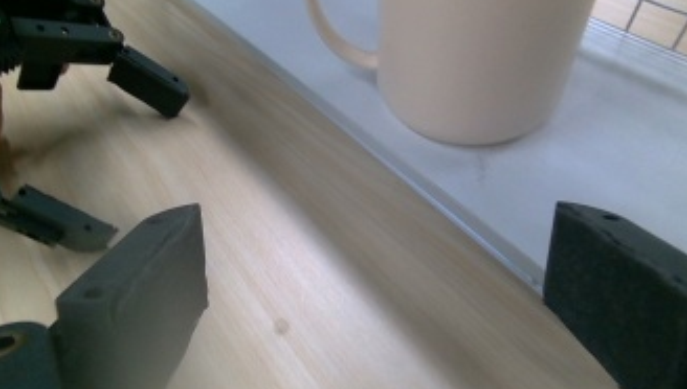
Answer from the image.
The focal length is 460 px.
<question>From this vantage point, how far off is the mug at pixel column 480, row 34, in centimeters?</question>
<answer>16.1 cm.</answer>
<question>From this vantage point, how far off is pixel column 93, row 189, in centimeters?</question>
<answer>22.8 cm.</answer>
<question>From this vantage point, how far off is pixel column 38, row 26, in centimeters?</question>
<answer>20.6 cm.</answer>
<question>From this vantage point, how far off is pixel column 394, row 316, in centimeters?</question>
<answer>17.4 cm.</answer>
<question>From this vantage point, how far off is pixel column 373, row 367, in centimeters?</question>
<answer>16.3 cm.</answer>
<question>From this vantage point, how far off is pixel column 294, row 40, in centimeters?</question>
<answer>27.1 cm.</answer>
